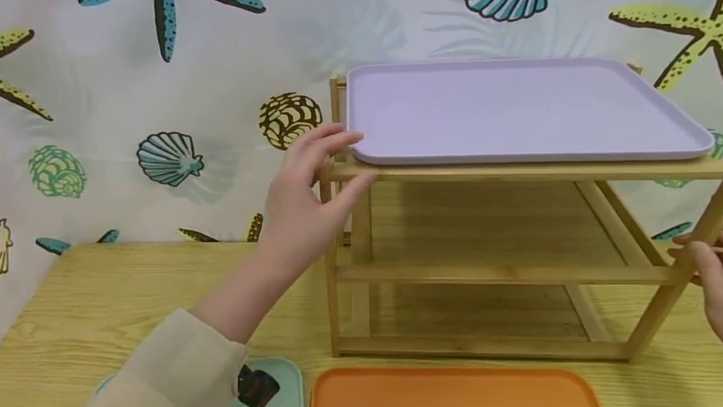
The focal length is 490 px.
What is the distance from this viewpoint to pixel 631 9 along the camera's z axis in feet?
1.776

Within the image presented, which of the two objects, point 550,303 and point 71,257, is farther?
point 71,257

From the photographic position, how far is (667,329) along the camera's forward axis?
641mm

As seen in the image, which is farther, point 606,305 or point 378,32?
point 606,305

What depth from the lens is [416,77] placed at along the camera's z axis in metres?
0.533

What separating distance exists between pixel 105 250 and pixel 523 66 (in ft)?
2.201

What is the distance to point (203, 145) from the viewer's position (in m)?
0.642

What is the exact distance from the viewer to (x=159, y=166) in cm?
65.0

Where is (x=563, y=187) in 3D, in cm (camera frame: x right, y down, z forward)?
(24.7, -2.2, 62.9)

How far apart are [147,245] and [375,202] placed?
1.311ft

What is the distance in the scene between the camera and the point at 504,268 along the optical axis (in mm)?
514

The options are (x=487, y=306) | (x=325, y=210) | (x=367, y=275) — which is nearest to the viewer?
(x=325, y=210)

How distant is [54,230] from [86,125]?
217 mm

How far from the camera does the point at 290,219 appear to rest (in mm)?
371

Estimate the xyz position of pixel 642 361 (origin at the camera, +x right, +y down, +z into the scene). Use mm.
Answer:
(317, 198, 597)

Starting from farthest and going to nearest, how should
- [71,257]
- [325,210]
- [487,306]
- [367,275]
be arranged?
[71,257] → [487,306] → [367,275] → [325,210]

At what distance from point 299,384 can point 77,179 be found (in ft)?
1.493

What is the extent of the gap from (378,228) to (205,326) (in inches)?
10.81

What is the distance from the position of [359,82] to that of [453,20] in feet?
0.428

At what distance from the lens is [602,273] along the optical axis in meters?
0.514

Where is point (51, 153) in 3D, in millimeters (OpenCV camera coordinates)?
(-436, -78, 654)

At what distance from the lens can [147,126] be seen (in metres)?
0.606

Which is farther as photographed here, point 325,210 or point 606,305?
point 606,305
